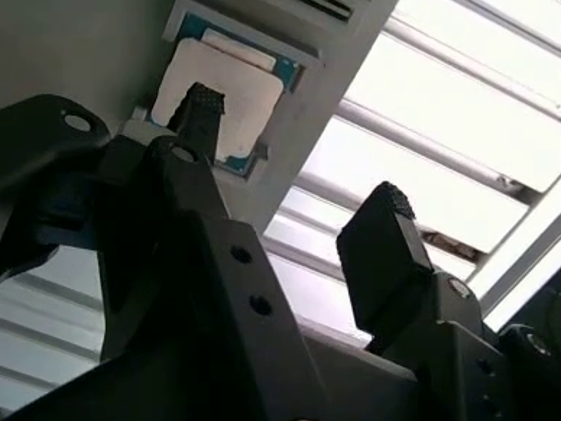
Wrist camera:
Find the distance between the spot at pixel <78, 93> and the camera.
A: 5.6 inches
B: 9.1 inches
B

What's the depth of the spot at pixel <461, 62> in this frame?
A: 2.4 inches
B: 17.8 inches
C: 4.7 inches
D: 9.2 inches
D

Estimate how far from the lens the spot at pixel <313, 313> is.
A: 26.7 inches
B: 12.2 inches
B

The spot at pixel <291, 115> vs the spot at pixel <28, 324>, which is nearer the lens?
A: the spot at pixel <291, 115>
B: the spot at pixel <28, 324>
A

